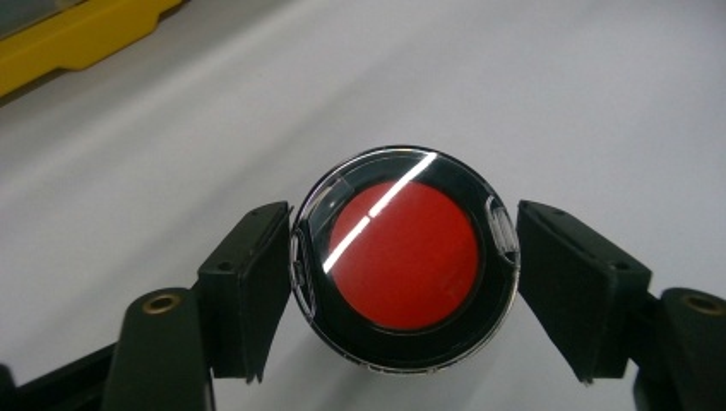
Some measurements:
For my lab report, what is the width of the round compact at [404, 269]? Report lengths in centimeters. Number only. 5.2
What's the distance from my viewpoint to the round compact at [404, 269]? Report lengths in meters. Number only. 0.084
